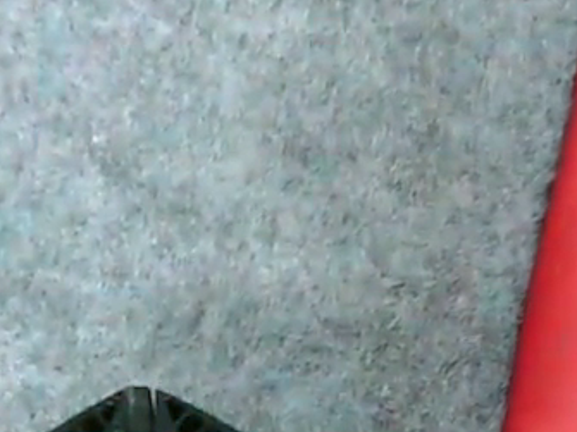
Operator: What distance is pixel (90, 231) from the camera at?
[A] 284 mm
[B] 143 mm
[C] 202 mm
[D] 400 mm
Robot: [B]
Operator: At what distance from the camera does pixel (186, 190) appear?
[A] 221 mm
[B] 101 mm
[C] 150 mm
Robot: [C]
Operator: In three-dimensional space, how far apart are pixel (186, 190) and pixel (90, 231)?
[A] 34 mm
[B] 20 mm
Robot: [B]
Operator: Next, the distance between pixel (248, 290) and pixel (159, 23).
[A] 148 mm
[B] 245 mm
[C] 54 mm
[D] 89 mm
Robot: [C]
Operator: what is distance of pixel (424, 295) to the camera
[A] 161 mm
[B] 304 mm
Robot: [A]
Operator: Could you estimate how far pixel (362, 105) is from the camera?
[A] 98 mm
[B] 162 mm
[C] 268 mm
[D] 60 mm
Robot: [B]
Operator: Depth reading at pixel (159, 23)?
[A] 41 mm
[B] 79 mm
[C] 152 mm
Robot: [C]
